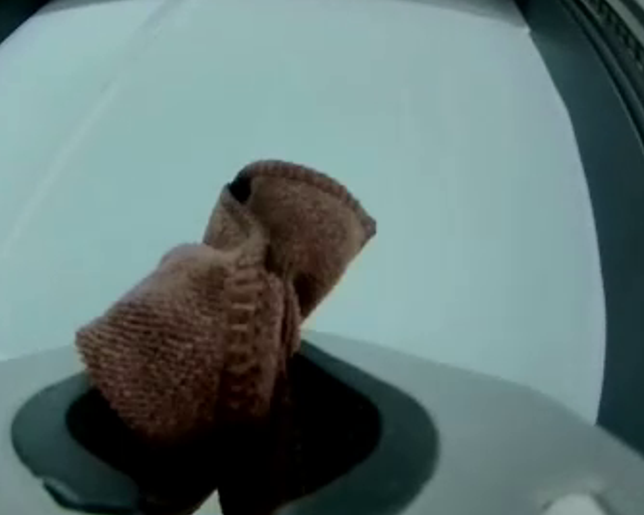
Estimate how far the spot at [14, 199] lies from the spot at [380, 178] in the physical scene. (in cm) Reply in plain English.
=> Going straight from the spot at [380, 178] to the spot at [14, 199] covers 28.0 centimetres.
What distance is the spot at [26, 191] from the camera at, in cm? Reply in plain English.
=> Looking through the camera, the spot at [26, 191] is about 15.0 centimetres away.
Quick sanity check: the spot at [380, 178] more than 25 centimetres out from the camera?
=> no
